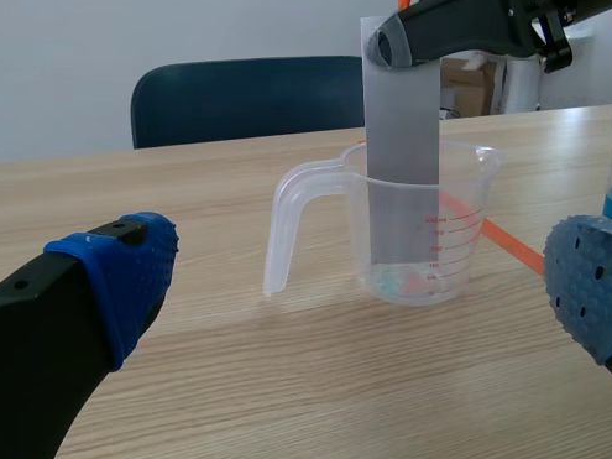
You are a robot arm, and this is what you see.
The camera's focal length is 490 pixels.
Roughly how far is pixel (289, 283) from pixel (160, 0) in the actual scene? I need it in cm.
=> The distance is about 139 centimetres.
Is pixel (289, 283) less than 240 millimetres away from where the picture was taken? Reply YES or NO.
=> NO
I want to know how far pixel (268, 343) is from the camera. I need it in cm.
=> That's 27 centimetres.
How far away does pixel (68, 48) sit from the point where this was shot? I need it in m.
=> Maybe 1.38 metres.
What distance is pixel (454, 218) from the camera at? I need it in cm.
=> I'd estimate 26 centimetres.
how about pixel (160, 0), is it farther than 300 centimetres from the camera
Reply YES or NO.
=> NO
